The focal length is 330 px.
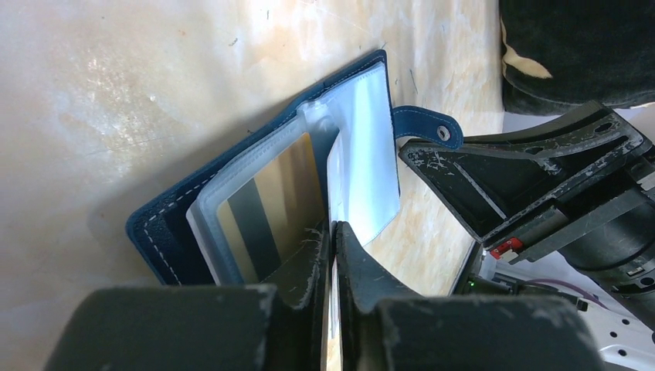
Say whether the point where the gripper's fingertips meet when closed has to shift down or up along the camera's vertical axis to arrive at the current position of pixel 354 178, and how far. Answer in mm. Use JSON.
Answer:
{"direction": "up", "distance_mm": 23}

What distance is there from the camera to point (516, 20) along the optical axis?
0.396m

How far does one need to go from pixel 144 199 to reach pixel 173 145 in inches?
0.71

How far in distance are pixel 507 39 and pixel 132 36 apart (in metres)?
0.467

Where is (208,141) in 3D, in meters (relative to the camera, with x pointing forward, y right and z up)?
(0.111, -0.042, 0.015)

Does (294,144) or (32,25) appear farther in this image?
(294,144)

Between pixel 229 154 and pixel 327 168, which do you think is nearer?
pixel 229 154

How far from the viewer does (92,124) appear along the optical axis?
0.083 meters

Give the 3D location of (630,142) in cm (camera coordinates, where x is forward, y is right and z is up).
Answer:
(16.6, 15.0, 2.2)

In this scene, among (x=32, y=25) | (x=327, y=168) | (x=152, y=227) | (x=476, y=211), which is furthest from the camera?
(x=476, y=211)

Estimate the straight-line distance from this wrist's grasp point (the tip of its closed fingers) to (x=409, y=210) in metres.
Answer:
0.146

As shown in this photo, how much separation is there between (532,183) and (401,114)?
0.090 metres

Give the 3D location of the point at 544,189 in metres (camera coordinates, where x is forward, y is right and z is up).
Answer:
(0.196, 0.125, -0.003)

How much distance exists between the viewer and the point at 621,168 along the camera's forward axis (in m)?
0.175

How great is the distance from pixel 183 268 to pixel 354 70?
0.400 feet

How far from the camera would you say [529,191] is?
0.671 ft

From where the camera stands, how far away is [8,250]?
74 millimetres

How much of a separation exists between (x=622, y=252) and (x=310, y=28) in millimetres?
212

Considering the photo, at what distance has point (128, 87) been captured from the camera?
88mm

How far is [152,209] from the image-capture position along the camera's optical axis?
0.313ft

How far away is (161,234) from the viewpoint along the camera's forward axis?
0.098 metres

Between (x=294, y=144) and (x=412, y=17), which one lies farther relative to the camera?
(x=412, y=17)

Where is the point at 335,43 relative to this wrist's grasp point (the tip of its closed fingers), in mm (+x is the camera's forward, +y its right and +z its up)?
(8, 1, 86)

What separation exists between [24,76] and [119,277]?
2.21 inches

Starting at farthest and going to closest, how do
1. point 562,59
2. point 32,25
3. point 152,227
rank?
point 562,59
point 152,227
point 32,25

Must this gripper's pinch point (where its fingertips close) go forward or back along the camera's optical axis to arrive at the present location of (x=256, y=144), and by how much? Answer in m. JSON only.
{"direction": "back", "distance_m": 0.028}

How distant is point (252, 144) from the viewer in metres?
0.121
